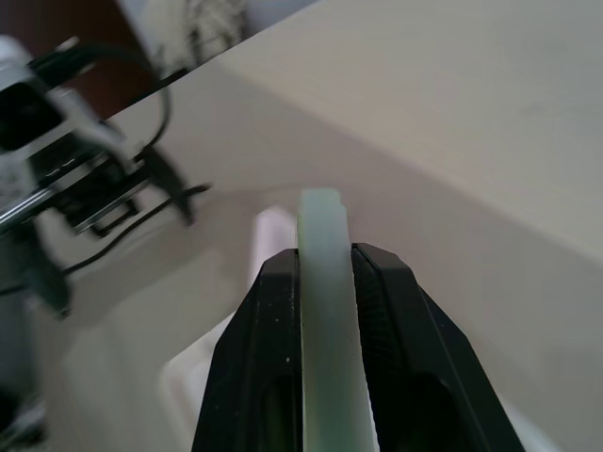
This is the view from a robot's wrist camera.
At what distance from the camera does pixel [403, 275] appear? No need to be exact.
3 inches
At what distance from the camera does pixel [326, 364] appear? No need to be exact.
3 inches
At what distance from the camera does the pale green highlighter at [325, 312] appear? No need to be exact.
4 inches
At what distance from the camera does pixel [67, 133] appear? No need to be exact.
9 inches
